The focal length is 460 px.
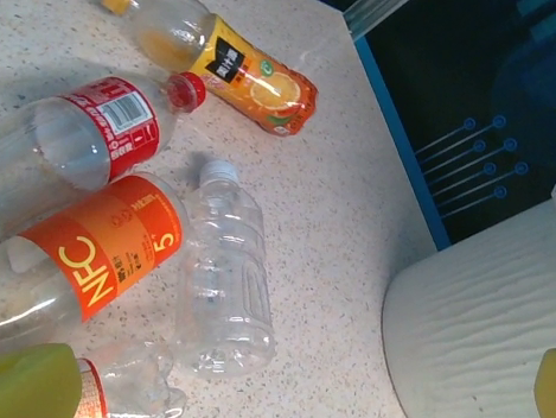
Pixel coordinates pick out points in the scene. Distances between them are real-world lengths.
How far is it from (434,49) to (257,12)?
0.30m

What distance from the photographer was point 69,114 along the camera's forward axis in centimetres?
26.5

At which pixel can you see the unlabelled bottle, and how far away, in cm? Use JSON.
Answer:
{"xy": [227, 273], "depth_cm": 29.2}

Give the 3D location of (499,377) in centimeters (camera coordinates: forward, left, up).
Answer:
(37.1, -18.2, -13.8)

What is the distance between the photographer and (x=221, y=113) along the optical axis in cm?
44.3

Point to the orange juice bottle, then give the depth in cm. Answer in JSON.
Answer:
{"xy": [231, 69], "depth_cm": 40.1}

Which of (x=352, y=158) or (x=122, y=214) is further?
(x=352, y=158)

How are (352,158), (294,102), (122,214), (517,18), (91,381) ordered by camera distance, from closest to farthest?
(91,381), (122,214), (294,102), (352,158), (517,18)

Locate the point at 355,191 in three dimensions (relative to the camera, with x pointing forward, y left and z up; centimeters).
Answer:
(54.8, -9.2, 2.1)

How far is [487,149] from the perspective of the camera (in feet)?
2.13

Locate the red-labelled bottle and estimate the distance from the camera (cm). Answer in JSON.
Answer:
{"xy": [69, 137], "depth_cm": 26.2}

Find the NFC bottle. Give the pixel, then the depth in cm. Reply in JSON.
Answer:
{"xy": [81, 259], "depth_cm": 23.7}

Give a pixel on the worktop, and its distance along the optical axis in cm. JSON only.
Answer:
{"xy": [336, 214], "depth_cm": 50.4}

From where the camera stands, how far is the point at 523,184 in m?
0.62

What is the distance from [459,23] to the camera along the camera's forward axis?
67.2cm

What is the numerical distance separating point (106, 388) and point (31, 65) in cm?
23.3

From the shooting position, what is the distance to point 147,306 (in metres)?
0.32

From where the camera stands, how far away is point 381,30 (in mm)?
767

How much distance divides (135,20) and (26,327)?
0.26m

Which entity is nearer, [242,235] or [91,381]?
[91,381]

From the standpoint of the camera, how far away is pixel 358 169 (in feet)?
1.88

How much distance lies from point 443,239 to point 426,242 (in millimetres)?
73
